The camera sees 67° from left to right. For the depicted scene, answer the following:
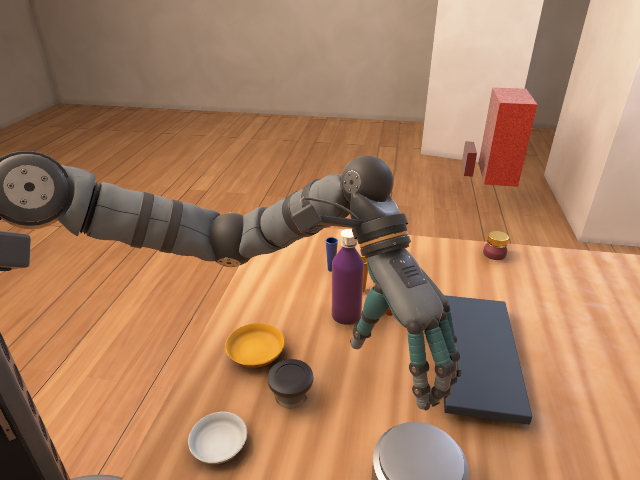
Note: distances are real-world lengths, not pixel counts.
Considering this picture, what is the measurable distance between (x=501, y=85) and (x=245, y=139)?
1.95 metres

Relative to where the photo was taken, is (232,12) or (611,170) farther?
(232,12)

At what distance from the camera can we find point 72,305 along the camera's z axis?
6.970ft

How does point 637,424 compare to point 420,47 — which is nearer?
point 637,424

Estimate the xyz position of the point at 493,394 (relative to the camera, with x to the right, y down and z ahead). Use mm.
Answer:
(257, 229, 710)

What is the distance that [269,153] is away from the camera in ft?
11.91

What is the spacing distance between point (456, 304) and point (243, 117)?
381.4 cm

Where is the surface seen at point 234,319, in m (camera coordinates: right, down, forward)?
(-0.159, 0.148, 0.893)

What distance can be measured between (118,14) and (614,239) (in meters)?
4.22

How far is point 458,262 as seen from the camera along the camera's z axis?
104.8cm

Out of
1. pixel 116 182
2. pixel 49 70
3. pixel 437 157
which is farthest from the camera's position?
pixel 49 70

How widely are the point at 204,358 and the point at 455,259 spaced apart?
574 mm

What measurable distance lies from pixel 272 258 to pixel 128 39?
160.35 inches

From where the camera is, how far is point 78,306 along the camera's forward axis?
2.12 meters

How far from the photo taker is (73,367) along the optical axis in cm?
181.6

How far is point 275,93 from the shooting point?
4.34 metres

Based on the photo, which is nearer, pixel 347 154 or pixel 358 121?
pixel 347 154

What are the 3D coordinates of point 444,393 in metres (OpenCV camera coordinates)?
(0.134, 0.166, 0.518)

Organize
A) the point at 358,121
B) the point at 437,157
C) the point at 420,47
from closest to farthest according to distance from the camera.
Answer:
the point at 437,157 < the point at 420,47 < the point at 358,121

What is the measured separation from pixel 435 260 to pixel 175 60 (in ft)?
13.13

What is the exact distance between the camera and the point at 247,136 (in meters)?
3.94

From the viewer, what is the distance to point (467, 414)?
696mm

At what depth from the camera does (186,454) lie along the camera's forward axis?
65.9 centimetres
